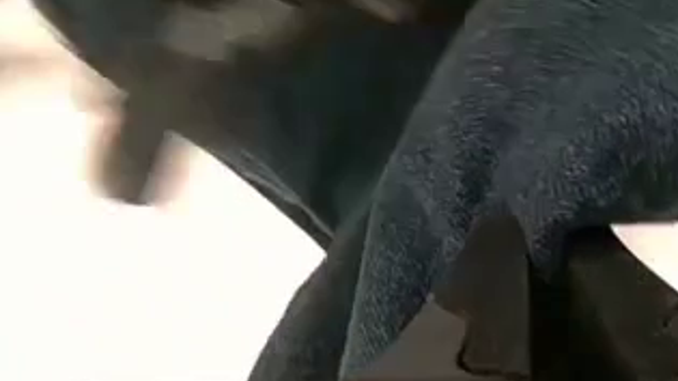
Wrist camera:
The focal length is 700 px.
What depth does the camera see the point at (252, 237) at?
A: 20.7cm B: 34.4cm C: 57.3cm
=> B
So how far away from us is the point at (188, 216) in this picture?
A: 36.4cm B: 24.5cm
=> A
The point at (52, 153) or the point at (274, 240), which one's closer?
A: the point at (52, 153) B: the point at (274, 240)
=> B
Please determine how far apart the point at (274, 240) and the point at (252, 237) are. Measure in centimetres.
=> 1.2cm
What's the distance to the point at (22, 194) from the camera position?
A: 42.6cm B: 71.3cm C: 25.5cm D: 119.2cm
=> A
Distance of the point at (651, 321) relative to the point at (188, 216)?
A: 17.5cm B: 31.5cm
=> B
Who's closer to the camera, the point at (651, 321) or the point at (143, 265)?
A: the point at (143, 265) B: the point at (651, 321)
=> B
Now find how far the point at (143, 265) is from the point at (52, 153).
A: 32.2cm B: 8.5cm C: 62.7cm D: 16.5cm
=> B
